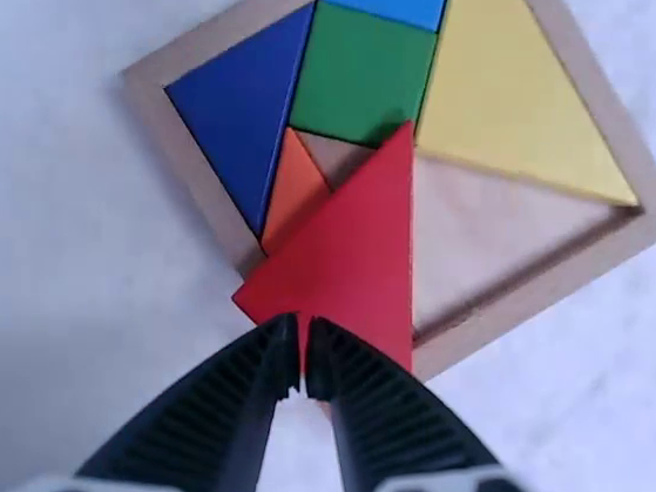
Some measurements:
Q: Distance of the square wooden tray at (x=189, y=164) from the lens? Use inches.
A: I'd say 6.0in.
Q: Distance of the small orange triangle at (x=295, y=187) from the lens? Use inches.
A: I'd say 6.0in.
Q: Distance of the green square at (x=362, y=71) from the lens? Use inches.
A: I'd say 6.1in.
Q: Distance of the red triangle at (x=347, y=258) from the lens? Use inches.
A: I'd say 5.9in.
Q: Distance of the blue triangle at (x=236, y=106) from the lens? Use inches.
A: I'd say 6.0in.
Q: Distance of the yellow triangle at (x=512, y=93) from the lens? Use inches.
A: I'd say 6.3in.
